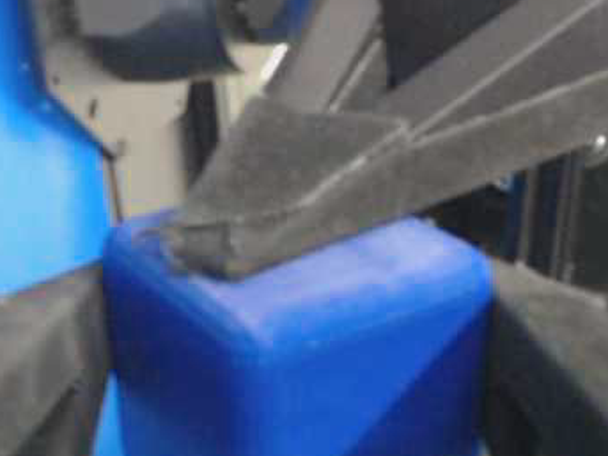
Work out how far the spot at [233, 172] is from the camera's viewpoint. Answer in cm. 14.9
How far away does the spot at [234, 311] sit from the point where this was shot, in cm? 12.3
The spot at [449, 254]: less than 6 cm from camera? nope
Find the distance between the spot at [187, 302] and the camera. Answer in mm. 128
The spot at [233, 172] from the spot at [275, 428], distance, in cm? 4.0
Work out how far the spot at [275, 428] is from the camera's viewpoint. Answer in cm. 12.2
